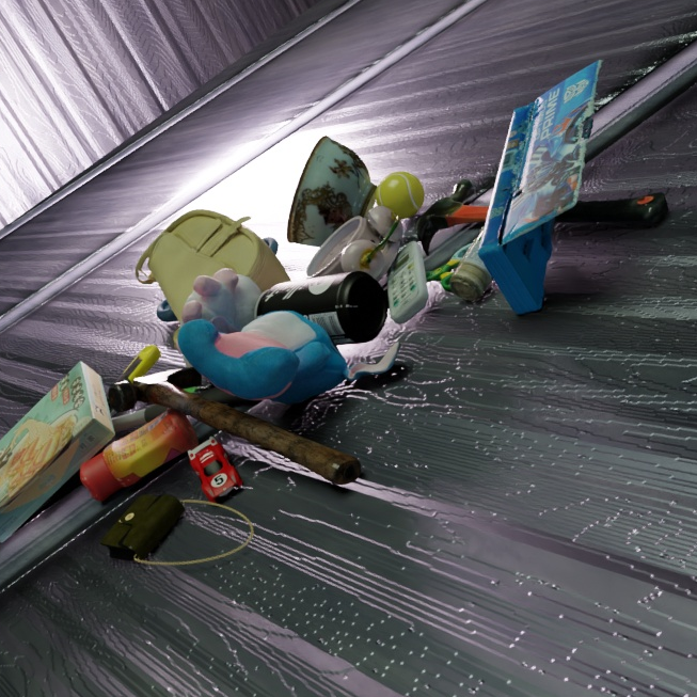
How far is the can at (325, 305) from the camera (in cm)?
112.2
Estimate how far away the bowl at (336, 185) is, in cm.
137.0
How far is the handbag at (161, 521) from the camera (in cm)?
93.4
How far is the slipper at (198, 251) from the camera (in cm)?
147.3
